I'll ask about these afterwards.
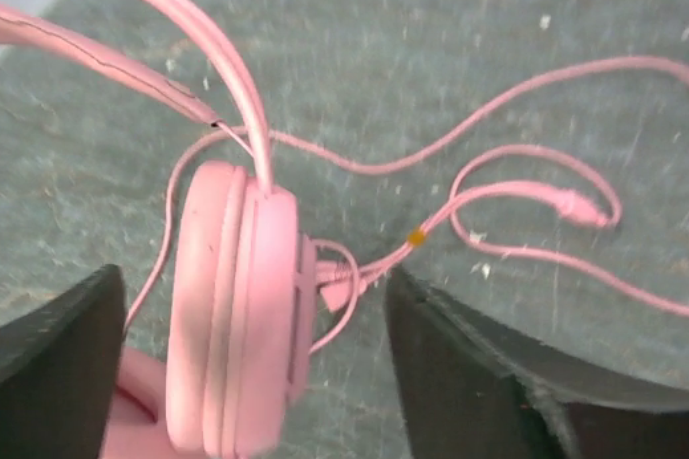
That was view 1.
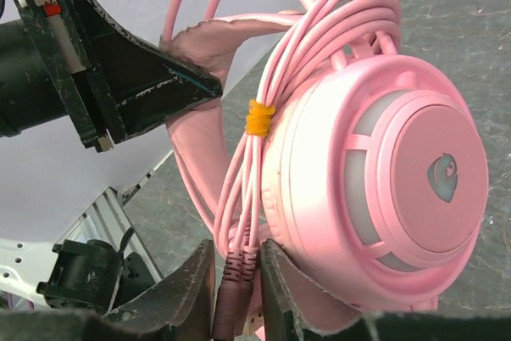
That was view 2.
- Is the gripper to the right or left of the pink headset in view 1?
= right
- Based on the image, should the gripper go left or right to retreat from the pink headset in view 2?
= left
